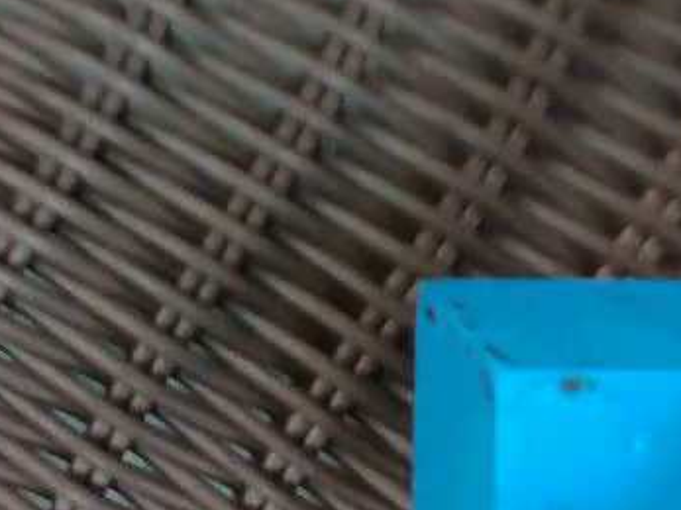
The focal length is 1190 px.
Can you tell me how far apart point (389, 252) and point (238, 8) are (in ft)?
0.12

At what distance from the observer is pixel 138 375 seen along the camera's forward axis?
14.7 centimetres

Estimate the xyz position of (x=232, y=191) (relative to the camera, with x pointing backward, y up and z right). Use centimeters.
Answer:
(-14.7, 0.8, -1.3)

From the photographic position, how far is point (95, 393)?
147 mm

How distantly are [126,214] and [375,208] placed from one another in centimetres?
3.1

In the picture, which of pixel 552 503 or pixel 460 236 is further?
pixel 460 236

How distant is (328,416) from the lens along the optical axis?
0.15m

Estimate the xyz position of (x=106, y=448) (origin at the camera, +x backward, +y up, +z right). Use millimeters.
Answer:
(-147, -24, -29)

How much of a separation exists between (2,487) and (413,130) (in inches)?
2.68

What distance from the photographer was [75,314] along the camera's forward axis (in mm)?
146

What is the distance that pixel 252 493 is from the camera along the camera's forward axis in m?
0.15

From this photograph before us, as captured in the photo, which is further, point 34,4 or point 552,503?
point 34,4

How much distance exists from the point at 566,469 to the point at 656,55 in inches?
2.93

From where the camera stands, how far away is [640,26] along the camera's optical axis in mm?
150

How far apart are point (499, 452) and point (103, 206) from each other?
7.3 centimetres

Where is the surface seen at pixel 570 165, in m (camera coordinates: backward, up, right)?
(-0.150, 0.011, 0.028)

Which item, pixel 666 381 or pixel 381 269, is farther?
pixel 381 269

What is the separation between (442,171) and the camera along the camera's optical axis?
0.15m

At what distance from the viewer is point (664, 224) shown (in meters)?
0.15

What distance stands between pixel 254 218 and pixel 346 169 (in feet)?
0.04

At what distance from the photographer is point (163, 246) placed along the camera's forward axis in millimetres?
146
